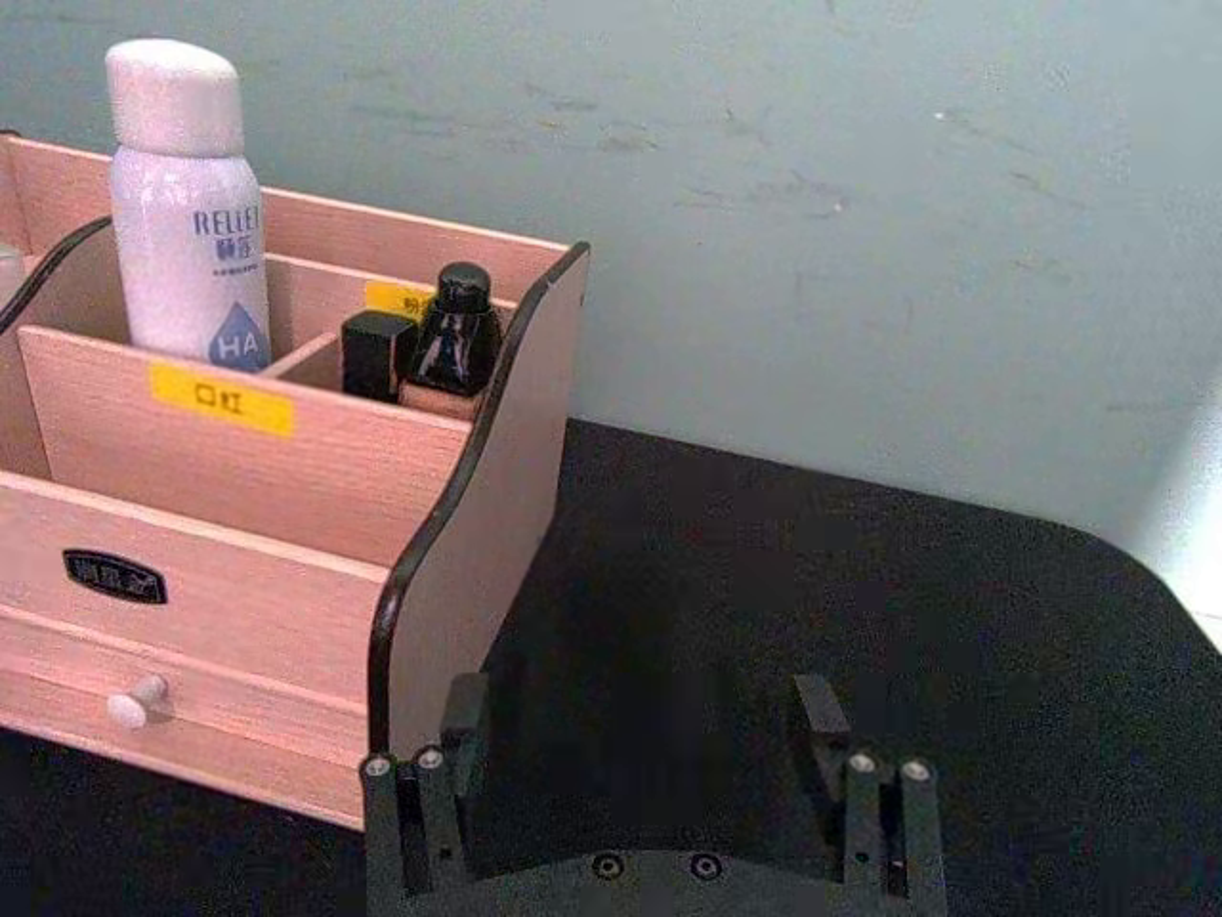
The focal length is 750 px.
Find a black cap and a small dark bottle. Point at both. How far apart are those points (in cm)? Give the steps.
Black cap: at (464, 285), depth ≈ 23.7 cm
Small dark bottle: at (461, 335), depth ≈ 24.0 cm
Gap across the image ≈ 1.5 cm
Depth gap = 24.0 − 23.7 = 0.3 cm
Total distance = √(gap across the image² + depth gap²) = √(1.5² + 0.3²) = 1.5 cm
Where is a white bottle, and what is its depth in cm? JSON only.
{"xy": [184, 190], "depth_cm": 22.7}
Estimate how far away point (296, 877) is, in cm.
20.9
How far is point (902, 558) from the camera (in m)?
0.395
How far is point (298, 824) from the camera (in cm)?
22.2
